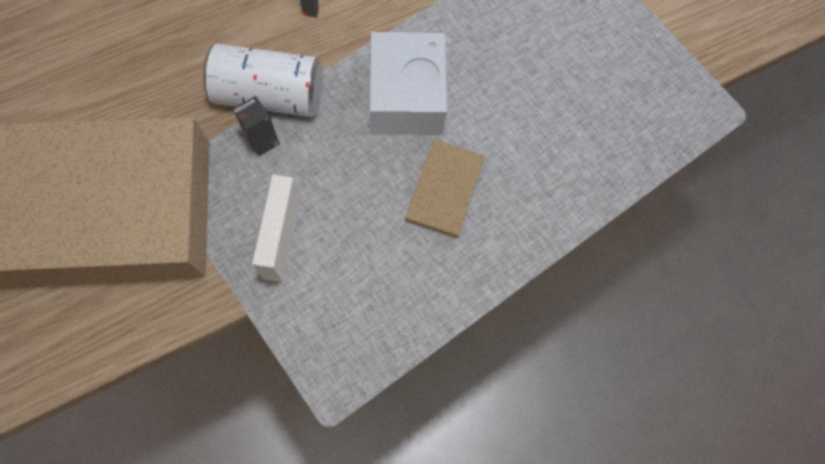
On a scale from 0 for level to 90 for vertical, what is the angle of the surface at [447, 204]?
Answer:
about 0°
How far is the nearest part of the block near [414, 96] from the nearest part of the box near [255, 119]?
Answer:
about 0.105m
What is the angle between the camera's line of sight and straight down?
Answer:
about 17°
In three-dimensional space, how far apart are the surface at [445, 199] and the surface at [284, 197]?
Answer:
about 0.178m
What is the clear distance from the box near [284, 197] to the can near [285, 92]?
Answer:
about 0.090m
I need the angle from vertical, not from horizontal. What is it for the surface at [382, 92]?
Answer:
about 90°
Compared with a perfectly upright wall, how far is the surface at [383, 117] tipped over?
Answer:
about 1°
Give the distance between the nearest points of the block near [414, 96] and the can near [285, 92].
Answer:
about 0.056m
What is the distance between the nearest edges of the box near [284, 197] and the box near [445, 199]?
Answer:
about 0.119m
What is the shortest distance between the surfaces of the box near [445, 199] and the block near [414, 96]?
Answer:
about 0.011m
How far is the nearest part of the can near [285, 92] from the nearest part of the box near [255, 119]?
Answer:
about 0.007m
